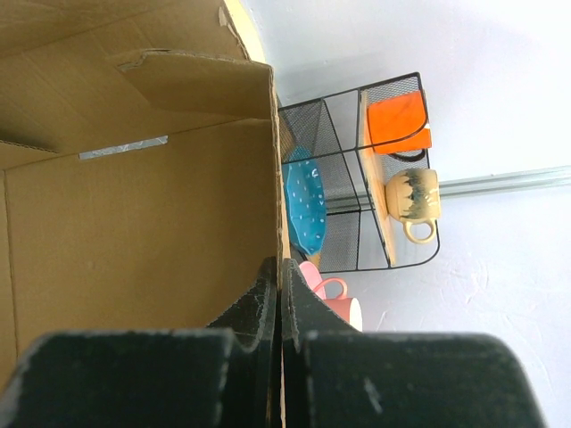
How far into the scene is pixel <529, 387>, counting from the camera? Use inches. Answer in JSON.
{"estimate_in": 1.2}

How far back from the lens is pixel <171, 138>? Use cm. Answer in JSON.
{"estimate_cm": 18.5}

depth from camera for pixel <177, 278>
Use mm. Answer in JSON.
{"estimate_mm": 185}

